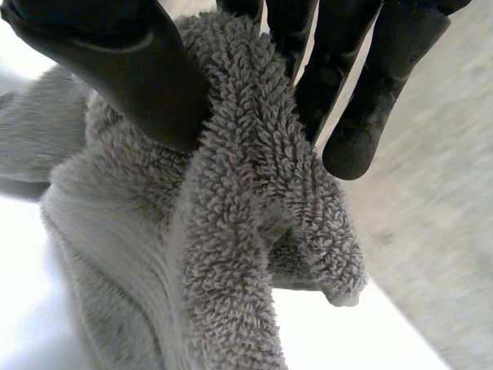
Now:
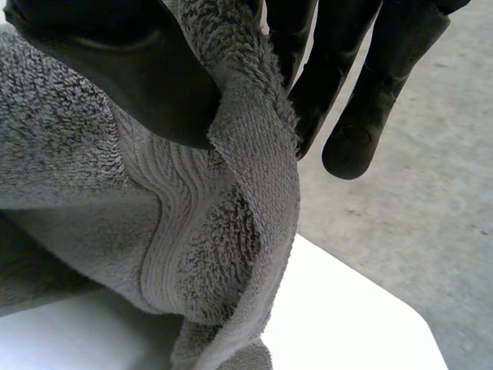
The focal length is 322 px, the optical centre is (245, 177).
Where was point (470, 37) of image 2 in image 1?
out of view
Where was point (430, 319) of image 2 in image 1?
out of view
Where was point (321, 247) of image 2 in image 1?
[438, 354]
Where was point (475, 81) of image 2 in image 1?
out of view
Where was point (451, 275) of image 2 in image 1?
out of view
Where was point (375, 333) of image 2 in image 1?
out of view
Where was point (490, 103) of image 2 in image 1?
out of view
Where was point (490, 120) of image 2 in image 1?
out of view
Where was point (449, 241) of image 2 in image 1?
out of view
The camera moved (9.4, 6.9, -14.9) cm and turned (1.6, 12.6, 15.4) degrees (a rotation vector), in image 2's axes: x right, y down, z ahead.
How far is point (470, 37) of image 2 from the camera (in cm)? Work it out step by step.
Match in image 1: out of view, so can't triangulate
Depth by eye: about 59.7 cm
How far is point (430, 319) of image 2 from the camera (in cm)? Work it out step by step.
Match in image 1: out of view, so can't triangulate
Depth by eye: about 67.2 cm
